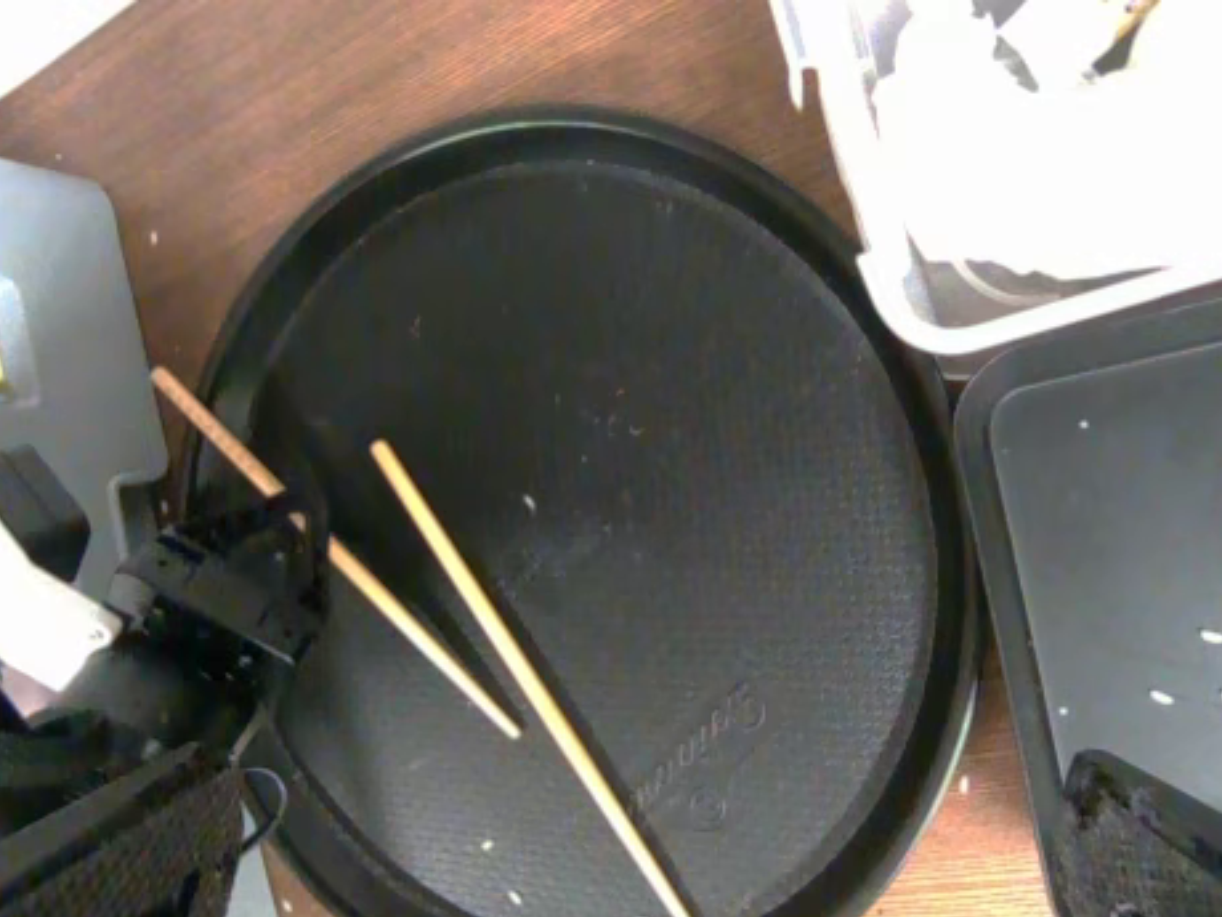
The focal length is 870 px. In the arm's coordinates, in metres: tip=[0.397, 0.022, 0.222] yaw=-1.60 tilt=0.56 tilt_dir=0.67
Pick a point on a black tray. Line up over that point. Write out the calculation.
Black tray: pixel (1148, 413)
Where the gripper would land: (886, 575)
Offset right in the picture ~ 0.080 m
Offset up in the picture ~ 0.055 m
Picture right, in the arm's axes = (cos(yaw), sin(yaw)) = (cos(-1.60), sin(-1.60)) = (-0.029, -1.000)
Picture up, in the arm's axes = (-sin(yaw), cos(yaw)) = (1.000, -0.029)
Move = offset right * picture right + offset up * picture up = 0.080 * (-0.029, -1.000) + 0.055 * (1.000, -0.029) = (0.053, -0.082) m
Target = tip + move = (0.397, 0.022) + (0.053, -0.082) = (0.450, -0.060) m
Distance to move = sqrt(0.053**2 + (-0.082)**2) = 0.098 m
Lined up already (within 0.02 m)? 0.098 >= 0.02, so no
